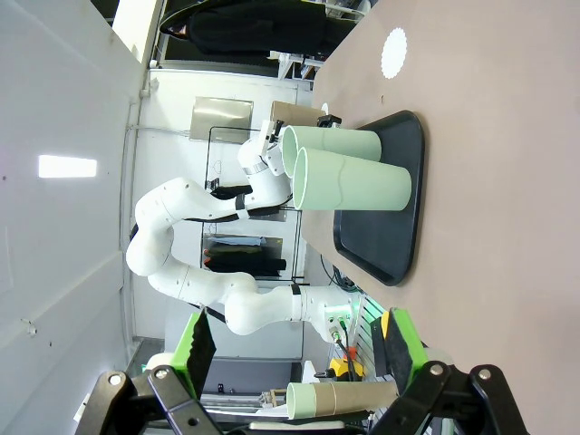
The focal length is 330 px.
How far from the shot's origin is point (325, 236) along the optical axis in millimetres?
872

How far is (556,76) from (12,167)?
8.244 feet

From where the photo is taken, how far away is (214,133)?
4.19m

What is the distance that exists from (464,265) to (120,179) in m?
4.14

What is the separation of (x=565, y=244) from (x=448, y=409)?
0.20m

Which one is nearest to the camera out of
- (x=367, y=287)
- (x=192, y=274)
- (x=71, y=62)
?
(x=367, y=287)

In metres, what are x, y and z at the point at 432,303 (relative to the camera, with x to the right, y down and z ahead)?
(0.172, 0.097, 0.379)

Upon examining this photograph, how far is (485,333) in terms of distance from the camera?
27.9 cm

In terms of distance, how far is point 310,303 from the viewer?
0.97m

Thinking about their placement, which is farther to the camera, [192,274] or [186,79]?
[186,79]

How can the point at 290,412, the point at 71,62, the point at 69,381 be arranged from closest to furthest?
the point at 290,412, the point at 71,62, the point at 69,381

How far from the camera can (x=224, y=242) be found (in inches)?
157.49

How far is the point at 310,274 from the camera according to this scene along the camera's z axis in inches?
159.44

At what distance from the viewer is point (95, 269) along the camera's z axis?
3076 millimetres

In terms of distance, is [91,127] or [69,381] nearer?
[69,381]

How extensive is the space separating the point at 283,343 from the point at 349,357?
4.11m

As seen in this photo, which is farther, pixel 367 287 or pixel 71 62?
pixel 71 62

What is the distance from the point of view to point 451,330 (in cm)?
33.5

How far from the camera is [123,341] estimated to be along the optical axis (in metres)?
3.88

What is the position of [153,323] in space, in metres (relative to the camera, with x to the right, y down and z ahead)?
(-1.971, 1.377, 4.162)

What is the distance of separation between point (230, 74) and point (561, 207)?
4646mm

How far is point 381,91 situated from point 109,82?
3.45m

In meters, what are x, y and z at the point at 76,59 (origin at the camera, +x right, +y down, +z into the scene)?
(-1.880, -1.426, 2.132)
